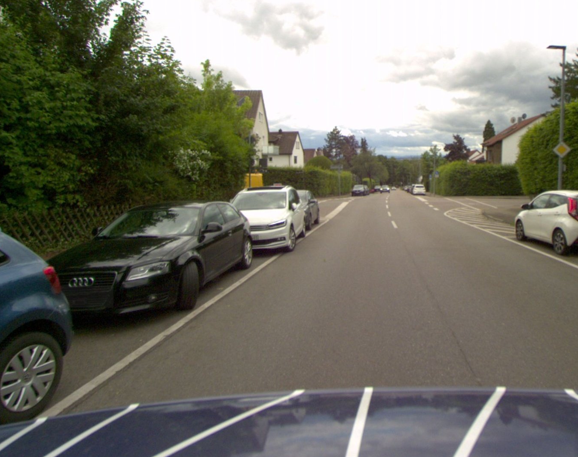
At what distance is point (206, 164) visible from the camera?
1476 centimetres

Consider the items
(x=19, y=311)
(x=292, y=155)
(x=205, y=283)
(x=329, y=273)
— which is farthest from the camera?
(x=292, y=155)

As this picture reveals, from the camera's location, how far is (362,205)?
2874cm

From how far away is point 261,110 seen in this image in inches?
1842

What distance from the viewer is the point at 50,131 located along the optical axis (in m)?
7.90

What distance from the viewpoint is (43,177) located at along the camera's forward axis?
836cm

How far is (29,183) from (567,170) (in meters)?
17.5

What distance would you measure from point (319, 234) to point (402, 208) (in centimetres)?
1330

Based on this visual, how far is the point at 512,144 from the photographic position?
43.8 m

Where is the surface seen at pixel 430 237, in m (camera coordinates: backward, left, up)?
(-11.83, -4.52, -0.32)

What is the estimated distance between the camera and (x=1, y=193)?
8415mm

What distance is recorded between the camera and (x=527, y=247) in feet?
31.4

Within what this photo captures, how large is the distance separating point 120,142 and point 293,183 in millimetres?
28649

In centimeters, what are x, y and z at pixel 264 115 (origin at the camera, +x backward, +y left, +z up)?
(-4902, 262, 1393)

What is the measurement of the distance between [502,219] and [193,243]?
15.8 metres

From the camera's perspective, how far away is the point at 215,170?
15.6 metres

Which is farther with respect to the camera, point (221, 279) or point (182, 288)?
point (221, 279)

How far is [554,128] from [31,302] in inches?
723

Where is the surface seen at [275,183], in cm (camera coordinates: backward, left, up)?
(-3875, 97, 435)

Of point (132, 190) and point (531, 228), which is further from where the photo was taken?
point (132, 190)

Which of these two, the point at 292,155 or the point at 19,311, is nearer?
the point at 19,311

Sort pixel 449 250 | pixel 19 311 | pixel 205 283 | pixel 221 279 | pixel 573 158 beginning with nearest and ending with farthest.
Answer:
pixel 19 311 < pixel 205 283 < pixel 221 279 < pixel 449 250 < pixel 573 158

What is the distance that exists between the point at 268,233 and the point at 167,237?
255 centimetres
